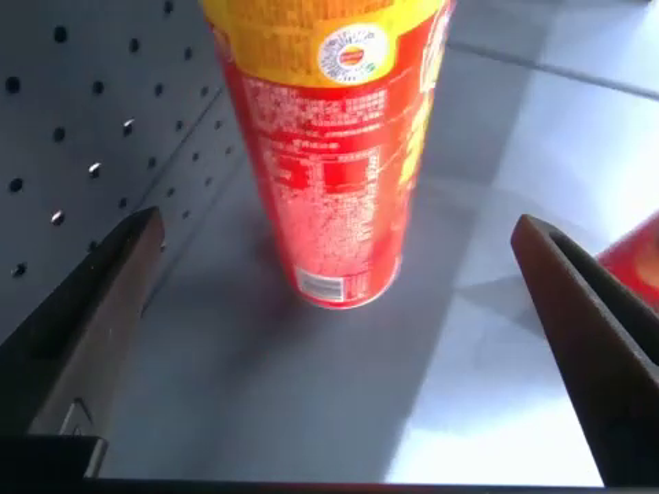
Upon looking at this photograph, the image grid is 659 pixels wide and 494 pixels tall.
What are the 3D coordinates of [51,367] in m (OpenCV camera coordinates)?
(-0.047, 0.020, 0.072)

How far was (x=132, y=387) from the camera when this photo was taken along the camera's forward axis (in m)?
0.235

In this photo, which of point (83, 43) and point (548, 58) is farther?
point (548, 58)

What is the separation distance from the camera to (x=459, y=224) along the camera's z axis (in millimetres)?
275

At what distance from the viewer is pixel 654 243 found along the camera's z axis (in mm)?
177

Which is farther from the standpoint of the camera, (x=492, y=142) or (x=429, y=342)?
(x=492, y=142)

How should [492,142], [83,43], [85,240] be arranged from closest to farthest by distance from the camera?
[83,43], [85,240], [492,142]

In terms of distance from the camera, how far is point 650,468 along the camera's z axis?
0.077 meters

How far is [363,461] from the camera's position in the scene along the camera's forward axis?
0.712 feet

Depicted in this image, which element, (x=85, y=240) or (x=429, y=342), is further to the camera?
(x=429, y=342)

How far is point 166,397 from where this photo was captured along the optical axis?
0.233 meters

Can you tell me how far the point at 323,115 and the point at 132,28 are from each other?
0.375 ft

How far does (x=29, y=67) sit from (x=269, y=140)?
0.091 metres

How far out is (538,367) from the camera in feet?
0.766

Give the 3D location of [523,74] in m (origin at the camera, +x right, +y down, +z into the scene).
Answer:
(0.138, -0.123, 0.331)

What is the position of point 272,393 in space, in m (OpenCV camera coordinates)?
(-0.030, 0.076, 0.233)

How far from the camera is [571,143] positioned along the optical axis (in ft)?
0.983

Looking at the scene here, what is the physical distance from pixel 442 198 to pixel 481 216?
2.5cm

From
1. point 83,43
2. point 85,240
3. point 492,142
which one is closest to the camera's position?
point 83,43

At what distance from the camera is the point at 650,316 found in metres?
0.090

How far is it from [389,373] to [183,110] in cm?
17.3

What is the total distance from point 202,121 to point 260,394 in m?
0.151

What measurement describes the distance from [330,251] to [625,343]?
0.385 ft
